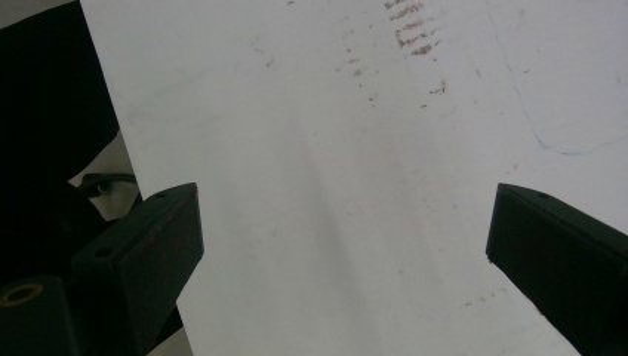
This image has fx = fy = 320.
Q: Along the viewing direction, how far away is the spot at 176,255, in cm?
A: Its depth is about 7.9 cm.
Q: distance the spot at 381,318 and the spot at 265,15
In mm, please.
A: Roughly 249 mm.
